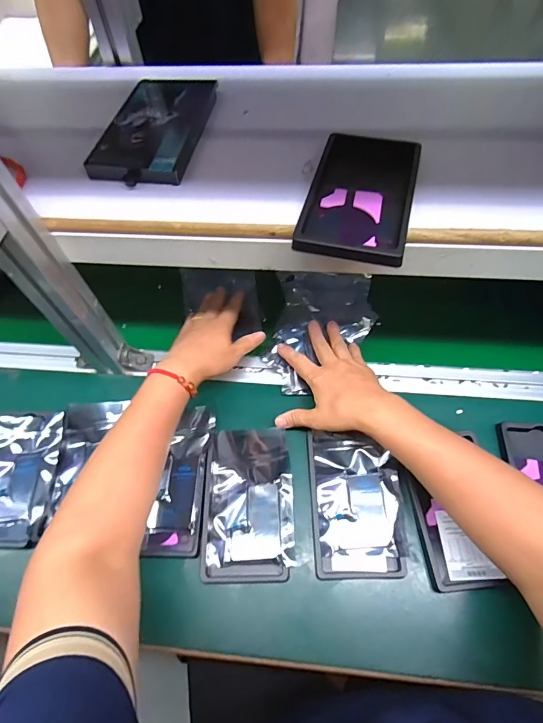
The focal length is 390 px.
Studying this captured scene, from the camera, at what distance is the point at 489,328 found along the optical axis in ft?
1.96

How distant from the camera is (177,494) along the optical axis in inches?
17.79

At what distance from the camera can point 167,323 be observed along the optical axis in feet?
2.12

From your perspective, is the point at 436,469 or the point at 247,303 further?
the point at 247,303

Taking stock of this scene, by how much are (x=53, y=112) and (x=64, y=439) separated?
40.6 cm

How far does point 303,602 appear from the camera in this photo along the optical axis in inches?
15.85

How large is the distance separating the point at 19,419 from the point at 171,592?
295 millimetres

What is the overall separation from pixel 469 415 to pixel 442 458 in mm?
148

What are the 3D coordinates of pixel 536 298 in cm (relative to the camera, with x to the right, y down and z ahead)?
(36.6, -8.7, 54.5)

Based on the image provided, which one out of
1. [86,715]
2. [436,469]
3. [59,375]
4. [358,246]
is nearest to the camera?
[86,715]

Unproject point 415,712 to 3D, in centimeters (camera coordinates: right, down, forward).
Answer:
(9.5, 23.3, 26.1)

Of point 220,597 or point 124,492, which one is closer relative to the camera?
point 124,492

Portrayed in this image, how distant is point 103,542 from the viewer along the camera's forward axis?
1.058ft

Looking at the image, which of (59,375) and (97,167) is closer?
(97,167)

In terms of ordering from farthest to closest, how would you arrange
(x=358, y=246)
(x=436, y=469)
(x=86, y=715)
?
(x=436, y=469) → (x=358, y=246) → (x=86, y=715)

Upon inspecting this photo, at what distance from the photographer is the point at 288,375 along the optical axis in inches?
20.53

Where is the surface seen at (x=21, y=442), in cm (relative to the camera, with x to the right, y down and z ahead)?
(-31.8, 10.3, 50.1)

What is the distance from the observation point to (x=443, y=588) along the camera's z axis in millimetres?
397

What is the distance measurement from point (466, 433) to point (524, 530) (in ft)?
0.51

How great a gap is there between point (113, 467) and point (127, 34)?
545mm

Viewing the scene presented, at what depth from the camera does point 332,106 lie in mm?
497

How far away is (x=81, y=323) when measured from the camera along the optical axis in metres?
0.45

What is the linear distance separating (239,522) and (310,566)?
88mm
